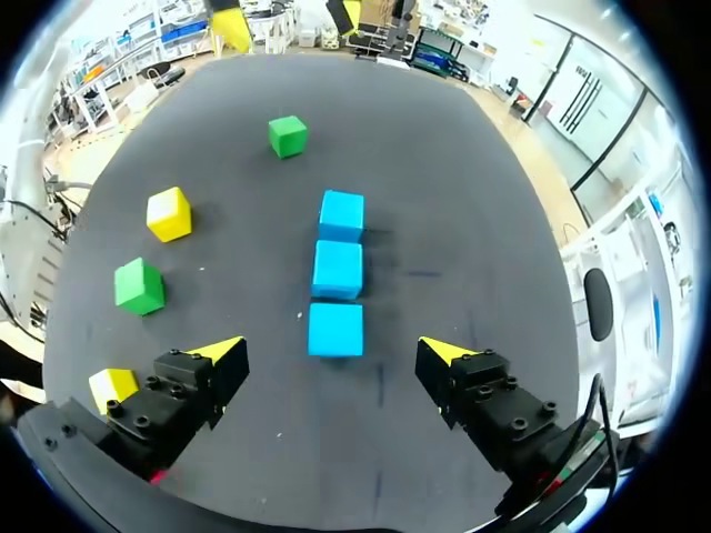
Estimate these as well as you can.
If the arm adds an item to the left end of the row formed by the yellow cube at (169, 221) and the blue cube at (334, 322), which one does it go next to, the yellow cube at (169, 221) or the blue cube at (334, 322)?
the yellow cube

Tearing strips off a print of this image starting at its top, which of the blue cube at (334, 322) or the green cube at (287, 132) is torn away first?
the green cube

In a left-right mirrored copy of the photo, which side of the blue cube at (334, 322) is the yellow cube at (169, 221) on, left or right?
right

